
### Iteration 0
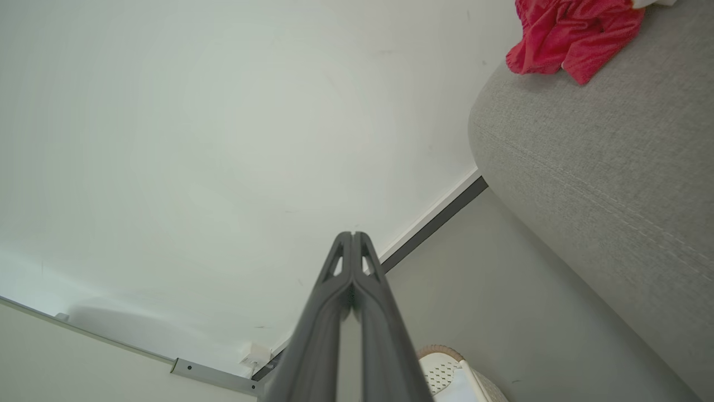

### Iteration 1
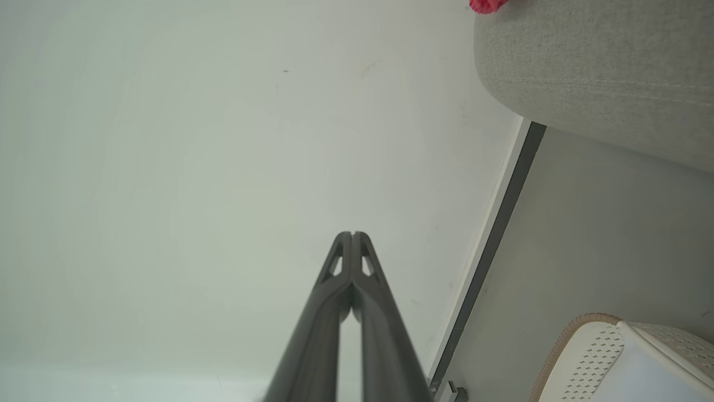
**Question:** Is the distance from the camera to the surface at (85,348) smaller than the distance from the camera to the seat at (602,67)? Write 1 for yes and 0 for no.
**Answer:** 0

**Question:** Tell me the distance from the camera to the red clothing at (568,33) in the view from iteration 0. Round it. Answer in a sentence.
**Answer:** The camera depth at the red clothing at (568,33) in the view from iteration 0 is 22 cm.

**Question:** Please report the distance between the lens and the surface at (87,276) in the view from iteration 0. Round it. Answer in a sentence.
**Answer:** The depth of the surface at (87,276) in the view from iteration 0 is 77 cm.

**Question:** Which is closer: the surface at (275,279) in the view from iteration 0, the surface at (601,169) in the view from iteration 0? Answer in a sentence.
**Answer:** In the comparison between the surface at (275,279) in the view from iteration 0 and the surface at (601,169) in the view from iteration 0, the closer to the camera is the surface at (601,169) in the view from iteration 0.

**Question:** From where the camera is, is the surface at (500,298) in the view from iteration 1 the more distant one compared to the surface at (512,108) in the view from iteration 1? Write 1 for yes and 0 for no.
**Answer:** 1

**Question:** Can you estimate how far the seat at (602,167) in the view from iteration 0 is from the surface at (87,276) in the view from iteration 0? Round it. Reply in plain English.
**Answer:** Straight-line distance, the surface at (87,276) in the view from iteration 0 to the seat at (602,167) in the view from iteration 0: 118 cm.

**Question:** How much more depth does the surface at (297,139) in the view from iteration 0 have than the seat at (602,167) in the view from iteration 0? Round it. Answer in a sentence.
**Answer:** The front-to-back separation from the seat at (602,167) in the view from iteration 0 back to the surface at (297,139) in the view from iteration 0 is 44 cm.

